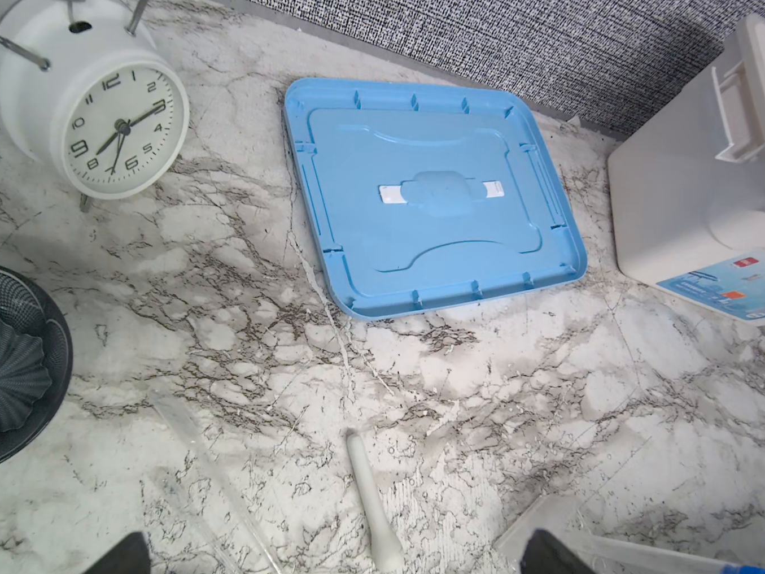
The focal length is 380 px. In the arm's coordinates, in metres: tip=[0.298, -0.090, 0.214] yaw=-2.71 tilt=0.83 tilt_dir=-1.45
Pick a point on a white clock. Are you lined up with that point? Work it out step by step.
White clock: at (124, 96)
Going straight down, the gripper lands at: (239, 497)
Offset right in the picture ≈ -0.100 m
Offset up in the picture ≈ 0.238 m
Picture right, in the arm's axes = (cos(yaw), sin(yaw)) = (cos(-2.71), sin(-2.71)) = (-0.908, -0.418)
Picture up, in the arm's axes = (-sin(yaw), cos(yaw)) = (0.418, -0.908)
Move = offset right × picture right + offset up × picture up = -0.100 × (-0.908, -0.418) + 0.238 × (0.418, -0.908) = (0.190, -0.174) m
New position = tip + move = (0.298, -0.090) + (0.190, -0.174) = (0.488, -0.264) m
Distance to move = √(0.190² + (-0.174)²) = 0.258 m
Lined up (within 0.02 m)? 0.258 ≥ 0.02, so no
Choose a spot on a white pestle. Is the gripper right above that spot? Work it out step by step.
White pestle: at (388, 553)
Going straight down, the gripper lands at: (239, 497)
Offset right in the picture ≈ 0.111 m
Offset up in the picture ≈ -0.038 m
Picture right, in the arm's axes = (cos(yaw), sin(yaw)) = (cos(-2.71), sin(-2.71)) = (-0.908, -0.418)
Picture up, in the arm's axes = (-sin(yaw), cos(yaw)) = (0.418, -0.908)
Move = offset right × picture right + offset up × picture up = 0.111 × (-0.908, -0.418) + (-0.038) × (0.418, -0.908) = (-0.117, -0.012) m
New position = tip + move = (0.298, -0.090) + (-0.117, -0.012) = (0.181, -0.102) m
Distance to move = √((-0.117)² + (-0.012)²) = 0.118 m
Lined up (within 0.02 m)? 0.118 ≥ 0.02, so no
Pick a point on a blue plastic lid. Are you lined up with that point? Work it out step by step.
Blue plastic lid: at (437, 198)
Going straight down, the gripper lands at: (239, 497)
Offset right in the picture ≈ 0.189 m
Offset up in the picture ≈ 0.281 m
Picture right, in the arm's axes = (cos(yaw), sin(yaw)) = (cos(-2.71), sin(-2.71)) = (-0.908, -0.418)
Picture up, in the arm's axes = (-sin(yaw), cos(yaw)) = (0.418, -0.908)
Move = offset right × picture right + offset up × picture up = 0.189 × (-0.908, -0.418) + 0.281 × (0.418, -0.908) = (-0.054, -0.334) m
New position = tip + move = (0.298, -0.090) + (-0.054, -0.334) = (0.244, -0.424) m
Distance to move = √((-0.054)² + (-0.334)²) = 0.338 m
Lined up (within 0.02 m)? 0.338 ≥ 0.02, so no
